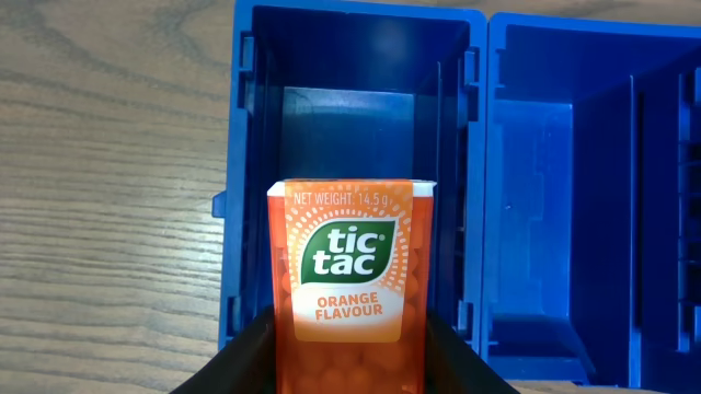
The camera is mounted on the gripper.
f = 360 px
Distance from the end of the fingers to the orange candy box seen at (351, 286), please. roughly 0.9in
